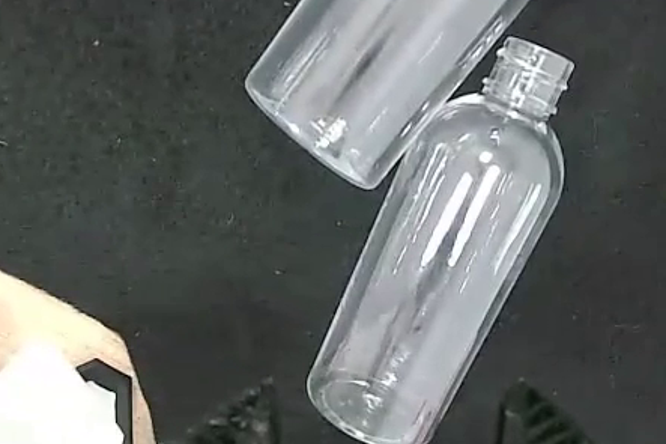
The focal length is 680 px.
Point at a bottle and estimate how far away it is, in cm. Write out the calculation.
Pixel: (472, 197)
Edges: (347, 432), (549, 51)
Apparent span = sqrt((549 - 347)**2 + (432 - 51)**2) = 431 px
Physical span ~ 11.2 cm
Distance from the camera = focal length * physical span / apparent span = 680 * 11.2 / 431 = 17.7 cm
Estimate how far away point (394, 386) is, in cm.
18.8
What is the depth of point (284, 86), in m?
0.159
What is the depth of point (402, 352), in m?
0.185
